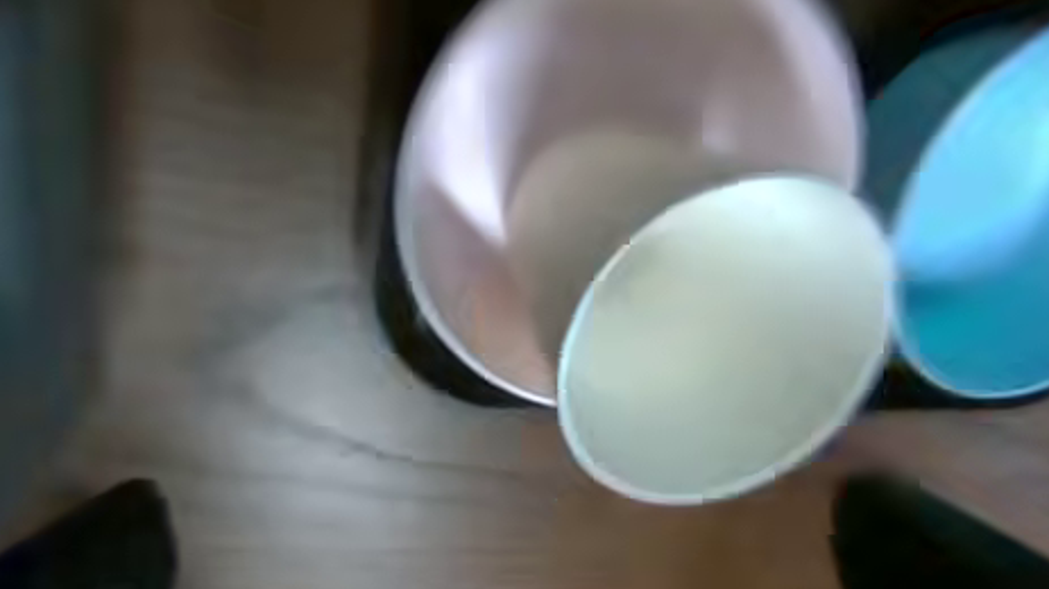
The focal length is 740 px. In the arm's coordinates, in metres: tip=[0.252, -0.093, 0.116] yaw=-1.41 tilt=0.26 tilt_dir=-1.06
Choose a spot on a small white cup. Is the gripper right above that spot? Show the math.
Small white cup: at (723, 336)
Spot straight below the gripper: (381, 222)
Gap right in the picture ≈ 0.058 m
Gap up in the picture ≈ 0.000 m
Picture right, in the arm's axes = (cos(yaw), sin(yaw)) = (cos(-1.41), sin(-1.41)) = (0.160, -0.987)
Picture up, in the arm's axes = (-sin(yaw), cos(yaw)) = (0.987, 0.160)
Move = gap right × picture right + gap up × picture up = 0.058 × (0.160, -0.987) + 0.000 × (0.987, 0.160) = (0.009, -0.057) m
New position = tip + move = (0.252, -0.093) + (0.009, -0.057) = (0.261, -0.150) m
Length of the move = √(0.009² + (-0.057)²) = 0.058 m
Lined up (within 0.02 m)? 0.058 ≥ 0.02, so no
